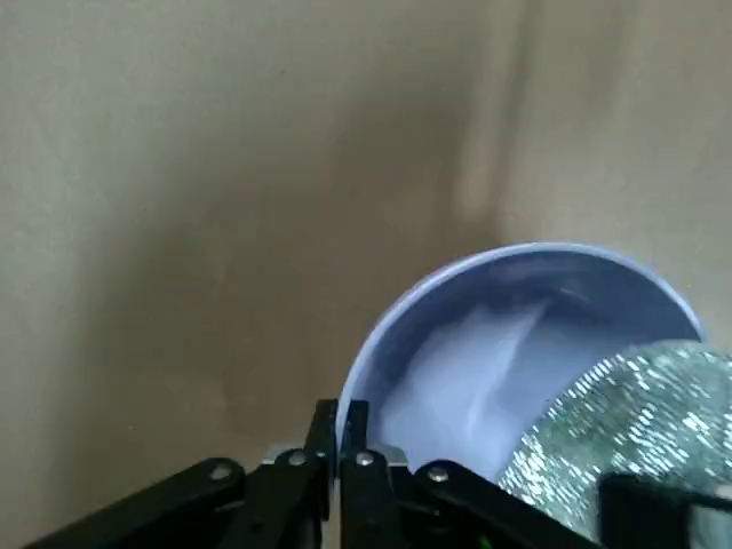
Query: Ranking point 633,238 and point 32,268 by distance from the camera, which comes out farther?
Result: point 633,238
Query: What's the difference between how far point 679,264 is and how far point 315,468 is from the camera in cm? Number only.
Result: 10.0
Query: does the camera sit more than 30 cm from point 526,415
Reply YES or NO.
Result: NO
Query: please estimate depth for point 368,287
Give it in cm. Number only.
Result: 18.7
